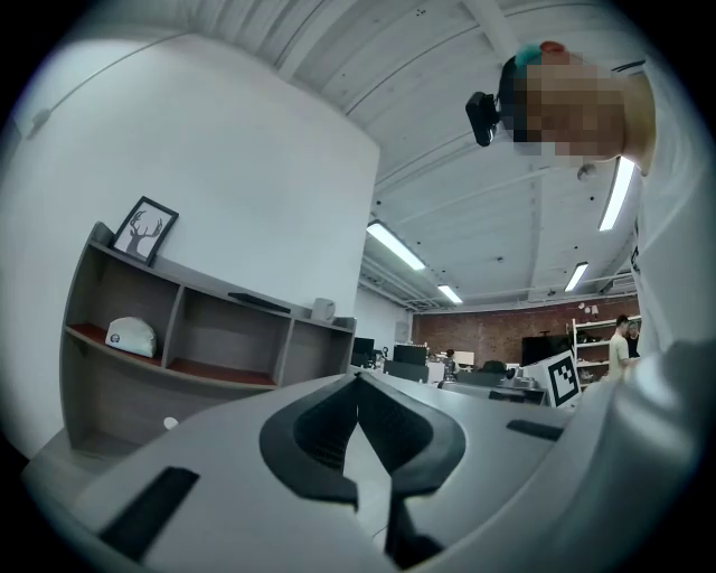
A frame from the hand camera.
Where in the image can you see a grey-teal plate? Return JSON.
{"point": null}
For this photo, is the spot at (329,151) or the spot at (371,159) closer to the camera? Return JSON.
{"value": "spot at (329,151)"}
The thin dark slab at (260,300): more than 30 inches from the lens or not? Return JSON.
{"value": false}
